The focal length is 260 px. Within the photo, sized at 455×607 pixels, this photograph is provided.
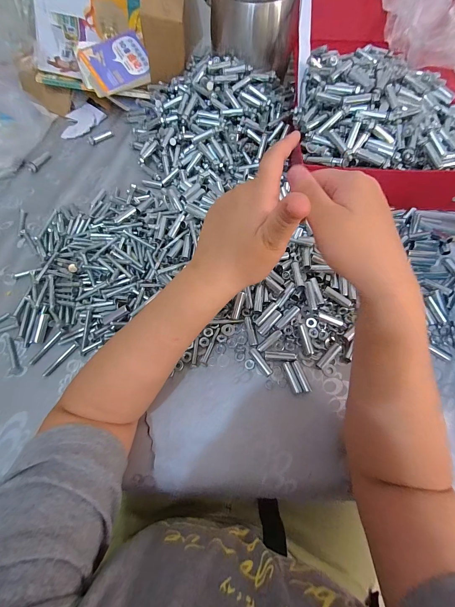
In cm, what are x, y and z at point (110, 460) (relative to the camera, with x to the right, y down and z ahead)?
(-10.3, 13.8, 22.7)

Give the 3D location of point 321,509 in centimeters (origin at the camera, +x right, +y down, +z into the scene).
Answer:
(15.3, 33.6, 42.0)

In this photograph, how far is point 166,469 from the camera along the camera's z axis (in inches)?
11.19

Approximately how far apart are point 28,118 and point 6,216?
22.0 cm

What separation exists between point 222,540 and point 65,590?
13.9 cm

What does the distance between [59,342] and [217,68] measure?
0.543 meters

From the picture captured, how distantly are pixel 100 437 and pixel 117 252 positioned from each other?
0.823 ft

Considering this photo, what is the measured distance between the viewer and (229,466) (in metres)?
0.289

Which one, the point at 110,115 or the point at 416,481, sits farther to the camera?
the point at 110,115

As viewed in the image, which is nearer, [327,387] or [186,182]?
[327,387]

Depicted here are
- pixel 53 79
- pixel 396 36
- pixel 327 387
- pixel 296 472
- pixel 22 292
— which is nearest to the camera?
pixel 296 472

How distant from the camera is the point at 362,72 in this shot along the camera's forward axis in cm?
39.7

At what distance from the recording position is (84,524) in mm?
189

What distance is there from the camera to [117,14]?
1.812 feet

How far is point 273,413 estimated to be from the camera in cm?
31.2

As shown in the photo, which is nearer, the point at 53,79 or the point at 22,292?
the point at 22,292

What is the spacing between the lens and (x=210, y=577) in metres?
0.213

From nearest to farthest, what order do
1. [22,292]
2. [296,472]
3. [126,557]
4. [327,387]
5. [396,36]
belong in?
[126,557] < [296,472] < [327,387] < [22,292] < [396,36]

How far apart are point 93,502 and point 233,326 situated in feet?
0.739

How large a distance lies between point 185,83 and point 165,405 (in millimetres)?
570

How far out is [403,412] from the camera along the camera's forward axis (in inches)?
7.95

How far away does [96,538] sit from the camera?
0.197 meters

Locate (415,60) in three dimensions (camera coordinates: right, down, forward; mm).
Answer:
(321, -415, 440)
